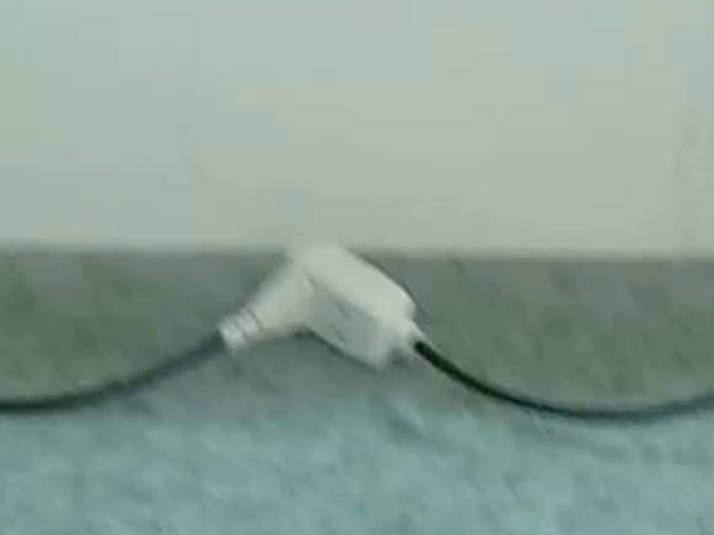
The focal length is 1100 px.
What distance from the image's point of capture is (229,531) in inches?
11.74

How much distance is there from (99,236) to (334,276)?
12.2 centimetres

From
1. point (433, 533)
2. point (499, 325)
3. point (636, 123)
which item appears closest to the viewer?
point (433, 533)

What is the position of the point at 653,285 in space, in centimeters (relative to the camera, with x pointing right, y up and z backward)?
(10.4, -0.7, -40.0)

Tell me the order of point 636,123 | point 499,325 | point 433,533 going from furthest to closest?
point 636,123, point 499,325, point 433,533

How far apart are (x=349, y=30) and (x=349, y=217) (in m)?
0.08

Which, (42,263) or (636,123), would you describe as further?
(636,123)

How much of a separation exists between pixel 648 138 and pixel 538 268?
0.09 metres

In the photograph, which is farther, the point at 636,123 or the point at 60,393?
the point at 636,123

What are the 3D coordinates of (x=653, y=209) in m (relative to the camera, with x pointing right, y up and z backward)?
(0.122, 0.023, -0.474)

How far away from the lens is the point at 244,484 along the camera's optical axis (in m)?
0.31

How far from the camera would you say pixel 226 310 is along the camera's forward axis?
0.37 meters

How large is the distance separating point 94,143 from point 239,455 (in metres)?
0.16

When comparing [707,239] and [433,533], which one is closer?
[433,533]

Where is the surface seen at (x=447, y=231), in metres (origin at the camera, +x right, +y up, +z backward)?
(0.038, 0.014, -0.469)

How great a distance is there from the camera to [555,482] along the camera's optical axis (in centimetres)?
32.4

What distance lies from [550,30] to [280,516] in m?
0.21

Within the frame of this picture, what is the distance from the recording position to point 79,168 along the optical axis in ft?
1.41

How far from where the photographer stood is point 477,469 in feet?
1.06

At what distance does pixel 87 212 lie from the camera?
0.44 m

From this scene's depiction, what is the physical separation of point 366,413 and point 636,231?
19.2 centimetres

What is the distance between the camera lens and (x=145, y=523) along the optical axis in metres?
0.30

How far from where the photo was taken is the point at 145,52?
40.6 centimetres
